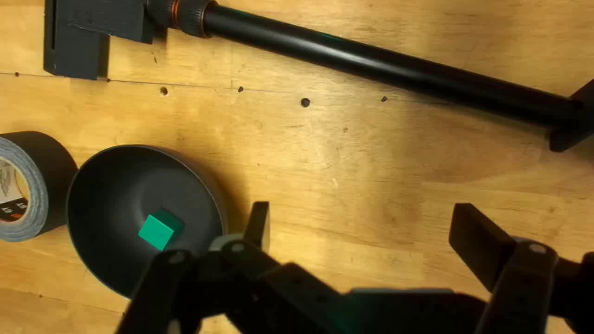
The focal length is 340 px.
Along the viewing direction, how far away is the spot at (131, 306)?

87 millimetres

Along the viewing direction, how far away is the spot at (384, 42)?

317 millimetres

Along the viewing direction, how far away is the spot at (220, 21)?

315 millimetres

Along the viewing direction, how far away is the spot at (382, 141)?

337 millimetres

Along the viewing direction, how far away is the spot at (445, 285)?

354 millimetres

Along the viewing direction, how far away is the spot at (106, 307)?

461 millimetres

